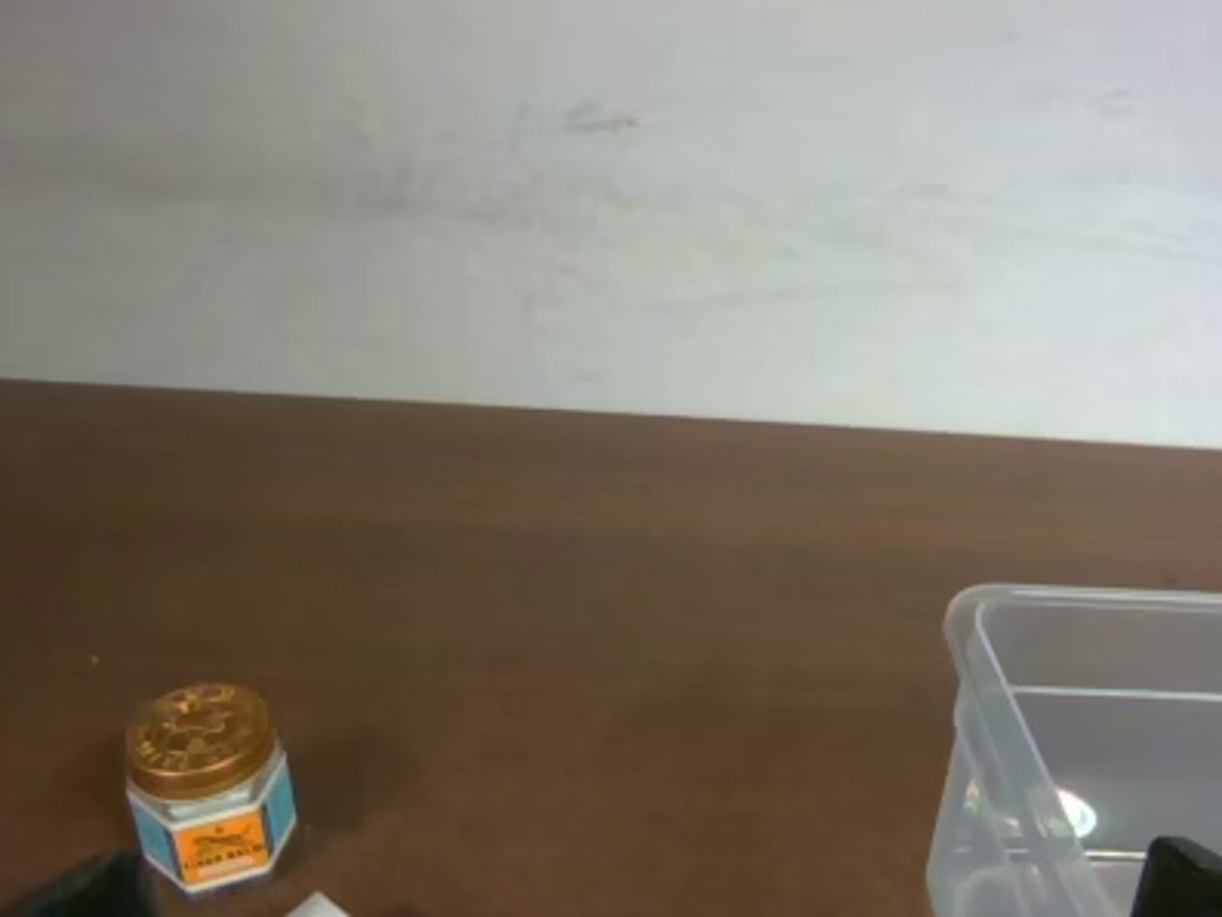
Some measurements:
Operator: How long is the small gold-lidded jar?
A. 0.11 m
B. 0.22 m
C. 0.43 m
D. 0.06 m
Robot: D
